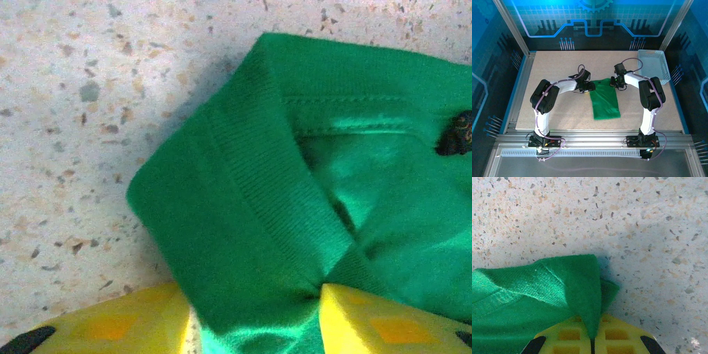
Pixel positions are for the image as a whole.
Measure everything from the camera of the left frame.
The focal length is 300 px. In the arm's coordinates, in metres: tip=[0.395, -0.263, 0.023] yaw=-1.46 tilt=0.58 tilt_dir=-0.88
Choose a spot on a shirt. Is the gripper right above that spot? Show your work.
Shirt: at (257, 202)
Spot straight below the gripper: (253, 297)
Gap right in the picture ≈ -0.001 m
Gap up in the picture ≈ 0.030 m
Picture right, in the arm's axes = (cos(yaw), sin(yaw)) = (cos(-1.46), sin(-1.46)) = (0.111, -0.994)
Picture up, in the arm's axes = (-sin(yaw), cos(yaw)) = (0.994, 0.111)
Move = gap right × picture right + gap up × picture up = -0.001 × (0.111, -0.994) + 0.030 × (0.994, 0.111) = (0.030, 0.004) m
New position = tip + move = (0.395, -0.263) + (0.030, 0.004) = (0.425, -0.259) m
Distance to move = √(0.030² + 0.004²) = 0.030 m
Lined up (within 0.02 m)? 0.030 ≥ 0.02, so no
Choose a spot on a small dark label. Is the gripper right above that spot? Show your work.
Small dark label: at (460, 132)
Spot straight below the gripper: (253, 297)
Gap right in the picture ≈ 0.088 m
Gap up in the picture ≈ 0.050 m
Picture right, in the arm's axes = (cos(yaw), sin(yaw)) = (cos(-1.46), sin(-1.46)) = (0.111, -0.994)
Picture up, in the arm's axes = (-sin(yaw), cos(yaw)) = (0.994, 0.111)
Move = gap right × picture right + gap up × picture up = 0.088 × (0.111, -0.994) + 0.050 × (0.994, 0.111) = (0.059, -0.082) m
New position = tip + move = (0.395, -0.263) + (0.059, -0.082) = (0.454, -0.345) m
Distance to move = √(0.059² + (-0.082)²) = 0.101 m
Lined up (within 0.02 m)? 0.101 ≥ 0.02, so no
